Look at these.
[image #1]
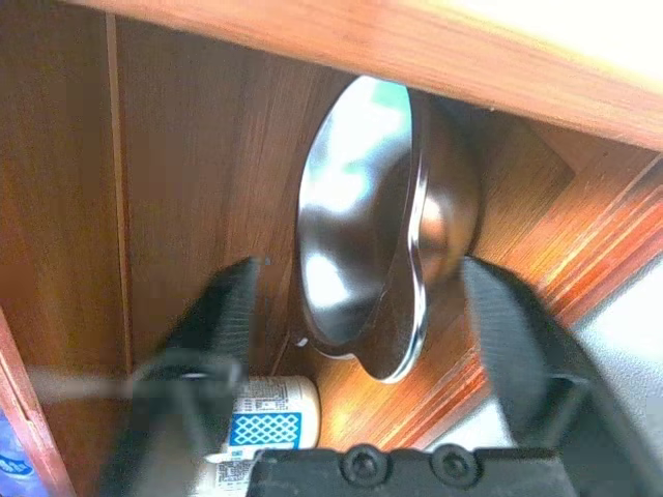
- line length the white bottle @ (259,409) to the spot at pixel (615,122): 273 millimeters
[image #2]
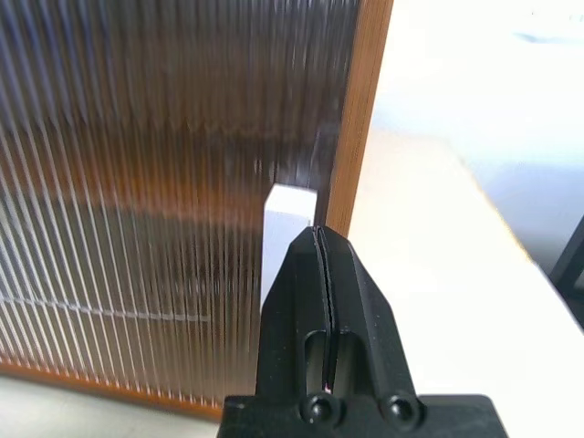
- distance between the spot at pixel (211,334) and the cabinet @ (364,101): 125 millimeters
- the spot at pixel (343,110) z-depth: 110 millimeters
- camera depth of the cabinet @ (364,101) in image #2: 109 millimeters
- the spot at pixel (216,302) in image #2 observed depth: 154 millimeters
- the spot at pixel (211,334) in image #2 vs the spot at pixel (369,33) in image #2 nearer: The spot at pixel (369,33) in image #2
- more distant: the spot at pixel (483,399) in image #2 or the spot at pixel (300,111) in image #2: The spot at pixel (300,111) in image #2
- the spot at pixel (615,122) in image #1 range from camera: 73 millimeters
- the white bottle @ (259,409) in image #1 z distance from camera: 287 millimeters
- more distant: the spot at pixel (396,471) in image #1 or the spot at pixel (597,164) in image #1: The spot at pixel (597,164) in image #1
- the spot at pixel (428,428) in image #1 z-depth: 176 millimeters
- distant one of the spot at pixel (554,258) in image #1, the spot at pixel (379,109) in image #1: The spot at pixel (379,109) in image #1
